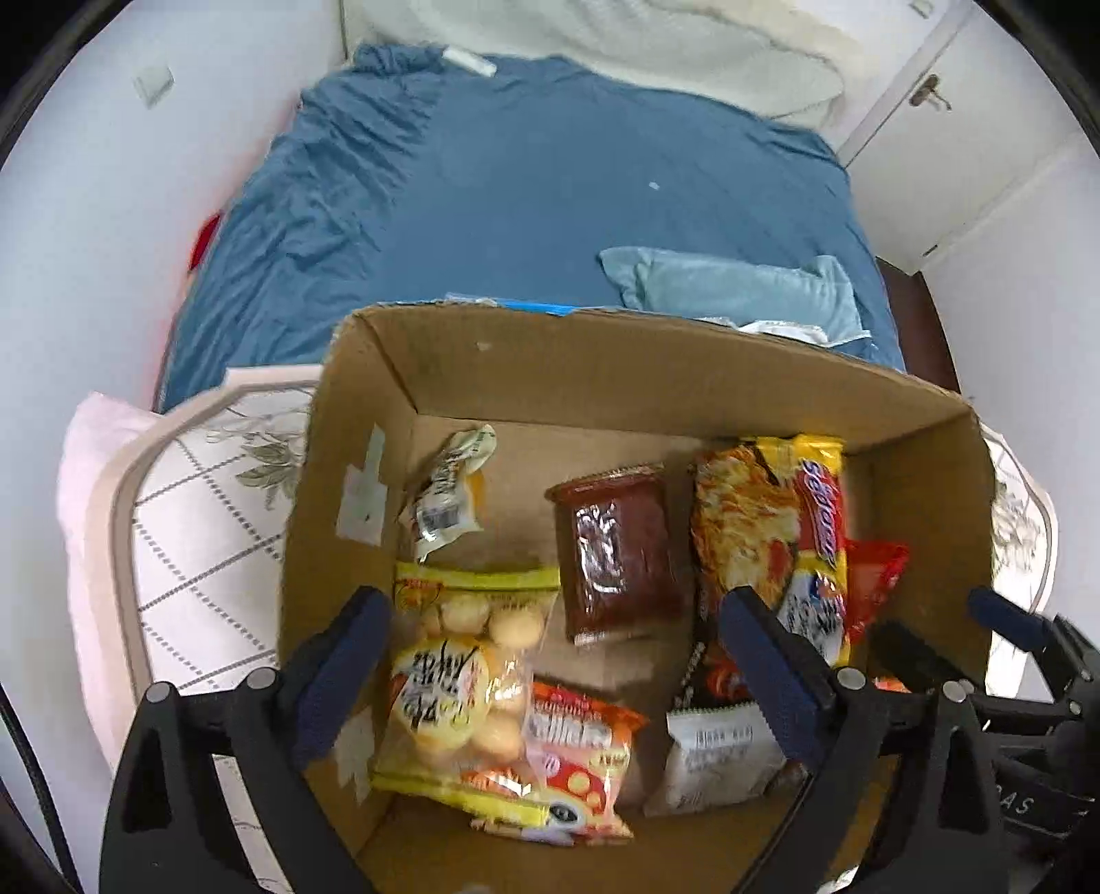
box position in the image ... (x=619, y=364)
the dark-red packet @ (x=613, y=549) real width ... 0.06 meters.
